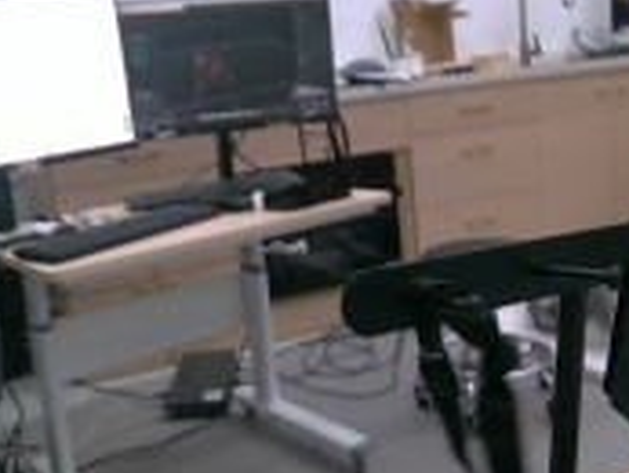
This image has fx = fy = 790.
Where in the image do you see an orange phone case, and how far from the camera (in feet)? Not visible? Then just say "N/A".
N/A

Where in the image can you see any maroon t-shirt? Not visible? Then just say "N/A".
N/A

Point to a stand, then give the depth in feet. Not visible? Then just say "N/A".
(547,271), 1 foot

Tell me which of the spot at (329,311) and the spot at (41,12) is more distant from the lens.
The spot at (329,311)

